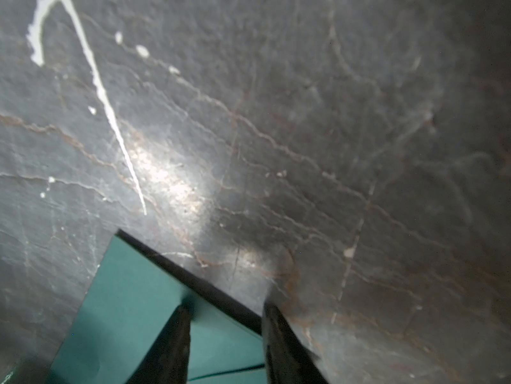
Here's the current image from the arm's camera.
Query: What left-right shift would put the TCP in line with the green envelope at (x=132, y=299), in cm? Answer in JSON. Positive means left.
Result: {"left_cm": 4.6}
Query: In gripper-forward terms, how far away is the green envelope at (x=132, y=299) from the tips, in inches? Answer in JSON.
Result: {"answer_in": 0.3}
